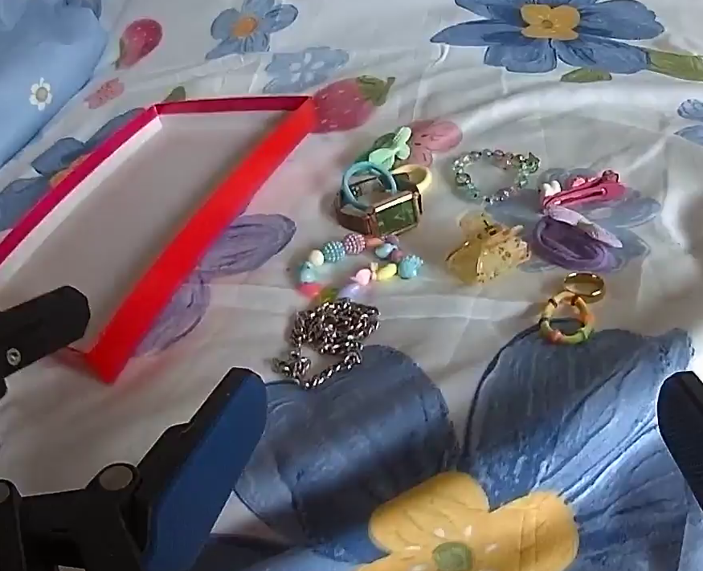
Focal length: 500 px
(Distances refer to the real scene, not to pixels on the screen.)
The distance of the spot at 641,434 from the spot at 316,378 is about 15 centimeters.
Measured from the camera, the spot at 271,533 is 18 centimeters away.
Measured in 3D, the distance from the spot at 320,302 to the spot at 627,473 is 18 centimeters.
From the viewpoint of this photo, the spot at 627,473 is 15 centimeters away.
